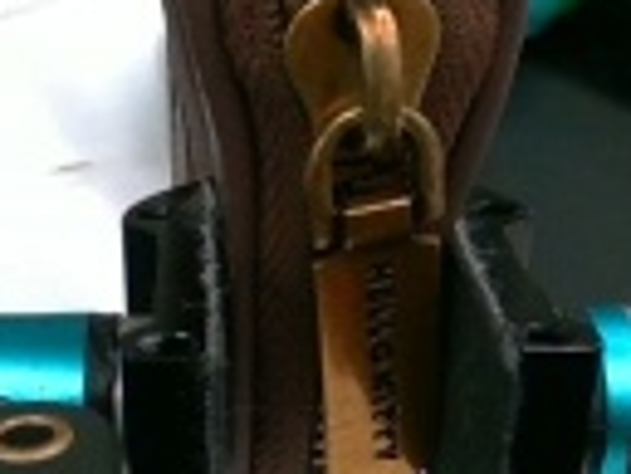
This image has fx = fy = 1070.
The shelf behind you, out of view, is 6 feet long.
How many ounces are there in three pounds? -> There are 48 ounces in three pounds.
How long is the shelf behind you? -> The shelf behind you is 6 feet long.
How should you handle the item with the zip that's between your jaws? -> Grip it gently but firmly by its sides, so you don't crush it or snag the zip pull.
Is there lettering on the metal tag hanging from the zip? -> Yes, there is.
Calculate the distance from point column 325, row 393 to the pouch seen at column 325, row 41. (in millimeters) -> approx. 33mm
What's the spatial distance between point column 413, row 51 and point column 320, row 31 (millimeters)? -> approx. 8mm
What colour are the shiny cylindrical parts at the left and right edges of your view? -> Turquoise blue
